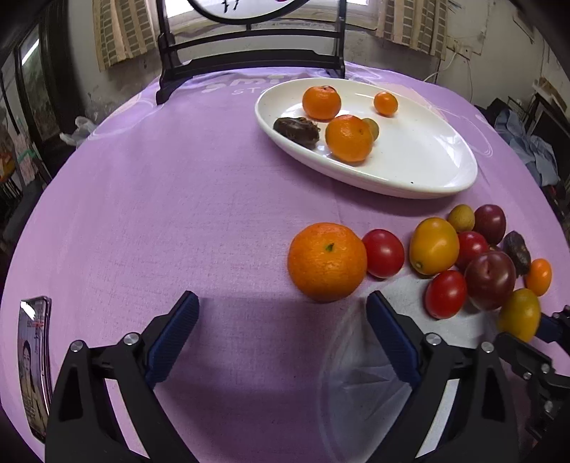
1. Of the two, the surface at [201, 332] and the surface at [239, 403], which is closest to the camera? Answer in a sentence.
In the comparison between the surface at [201, 332] and the surface at [239, 403], the closer to the camera is the surface at [239, 403].
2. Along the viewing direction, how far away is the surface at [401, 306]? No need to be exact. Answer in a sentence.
The camera sees the surface at [401, 306] at a depth of 5 inches.
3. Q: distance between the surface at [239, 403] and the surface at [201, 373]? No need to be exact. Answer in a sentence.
Taking depth into account, the surface at [239, 403] and the surface at [201, 373] are 1 inch apart.
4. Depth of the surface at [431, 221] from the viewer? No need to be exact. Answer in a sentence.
From the viewpoint of this photo, the surface at [431, 221] is 5 inches away.
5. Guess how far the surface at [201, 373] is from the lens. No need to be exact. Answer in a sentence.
Judging by eye, the surface at [201, 373] is 4 inches from the camera.
